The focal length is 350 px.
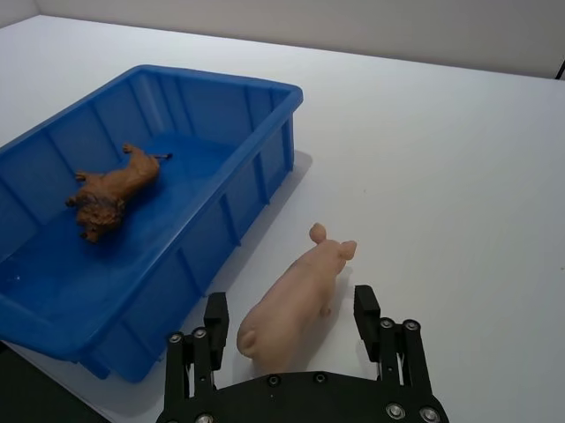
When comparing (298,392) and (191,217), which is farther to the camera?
(191,217)

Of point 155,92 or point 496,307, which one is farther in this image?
point 155,92

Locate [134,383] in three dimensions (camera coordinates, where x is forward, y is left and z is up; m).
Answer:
(0.194, 0.082, -0.097)

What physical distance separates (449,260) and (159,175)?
0.253 m

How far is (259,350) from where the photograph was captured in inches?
6.40

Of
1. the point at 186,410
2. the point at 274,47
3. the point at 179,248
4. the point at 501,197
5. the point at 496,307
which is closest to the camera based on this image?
the point at 186,410

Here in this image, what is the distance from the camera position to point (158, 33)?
0.600 meters

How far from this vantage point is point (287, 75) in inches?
17.91

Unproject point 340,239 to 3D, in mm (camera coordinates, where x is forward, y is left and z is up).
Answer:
(260, -44, -21)

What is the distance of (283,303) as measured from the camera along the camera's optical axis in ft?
0.568

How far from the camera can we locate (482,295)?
21.8cm

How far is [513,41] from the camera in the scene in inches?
15.61

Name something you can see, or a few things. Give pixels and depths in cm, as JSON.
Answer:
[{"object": "table", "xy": [459, 168], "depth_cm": 30.2}, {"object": "pig", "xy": [305, 279], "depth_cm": 18.4}, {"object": "box", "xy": [265, 85], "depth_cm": 28.8}]

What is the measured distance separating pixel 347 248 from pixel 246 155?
0.086 metres

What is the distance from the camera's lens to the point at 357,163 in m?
0.319

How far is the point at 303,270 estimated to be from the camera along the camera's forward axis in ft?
0.620

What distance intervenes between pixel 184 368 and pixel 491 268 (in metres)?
0.205

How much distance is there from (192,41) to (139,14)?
15.0cm
